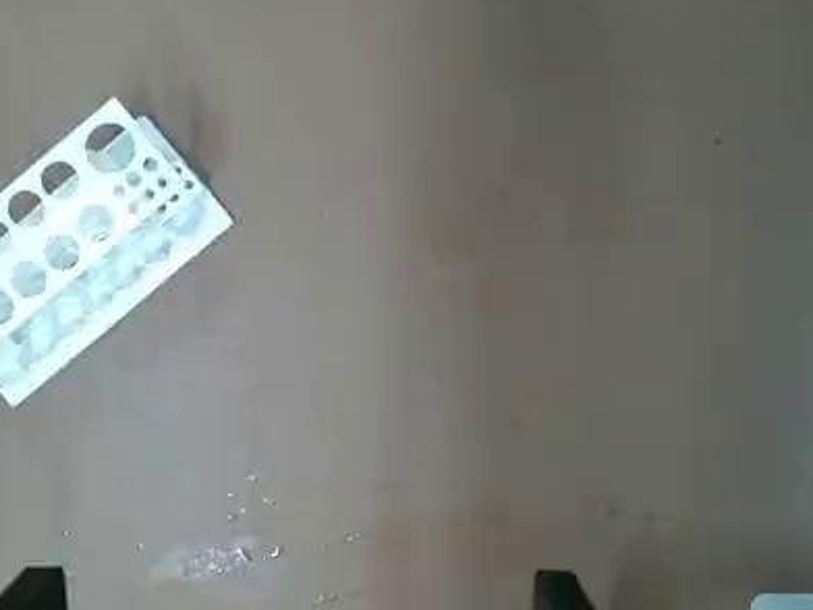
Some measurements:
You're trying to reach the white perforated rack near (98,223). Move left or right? Left
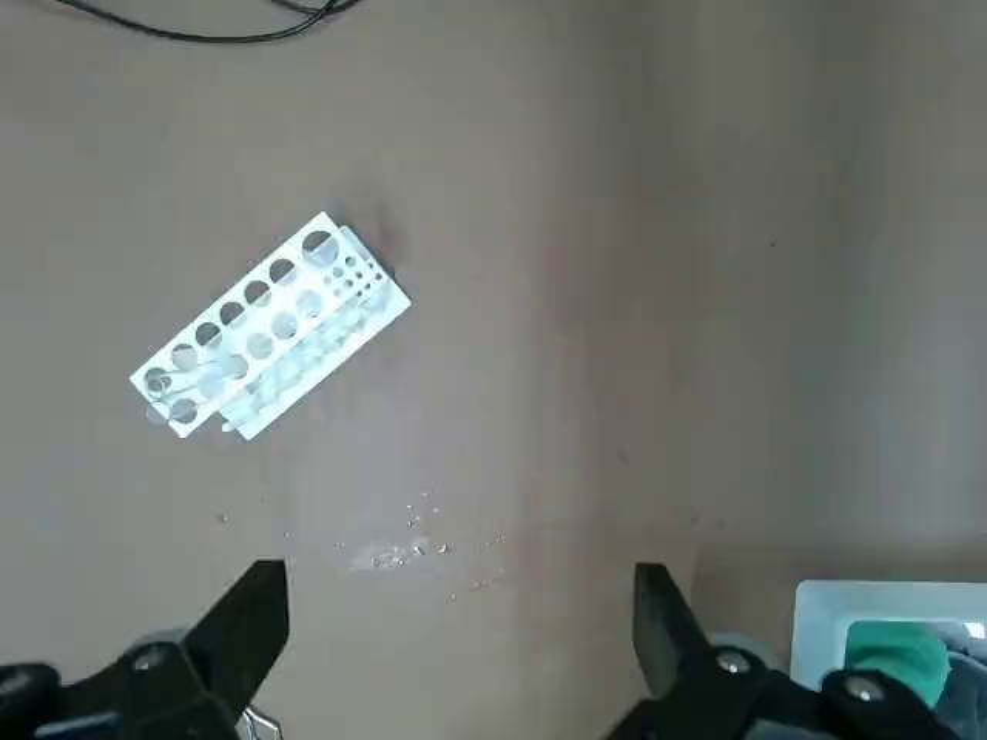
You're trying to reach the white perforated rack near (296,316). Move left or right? Left
